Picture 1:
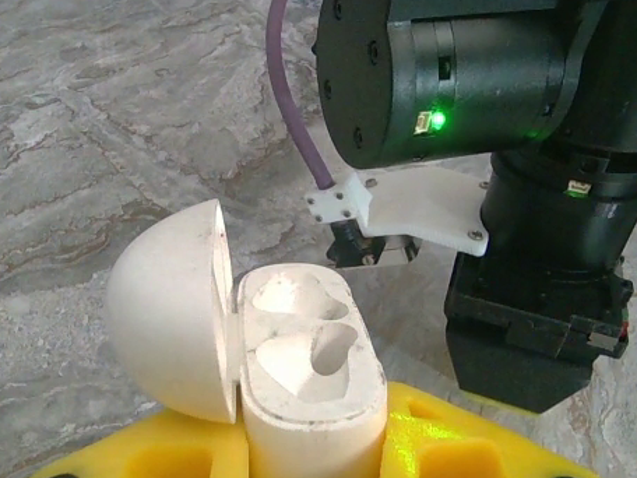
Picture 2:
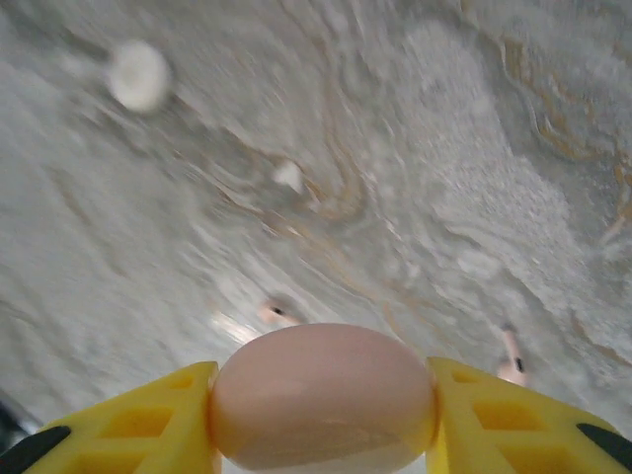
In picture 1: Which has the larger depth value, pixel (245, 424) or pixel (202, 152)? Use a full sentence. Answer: Of pixel (245, 424) and pixel (202, 152), the one with the larger depth is pixel (202, 152).
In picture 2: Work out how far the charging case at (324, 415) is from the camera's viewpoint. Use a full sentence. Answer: From the lens, the charging case at (324, 415) is about 0.069 metres away.
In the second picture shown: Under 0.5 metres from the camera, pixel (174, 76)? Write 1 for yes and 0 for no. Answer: 1
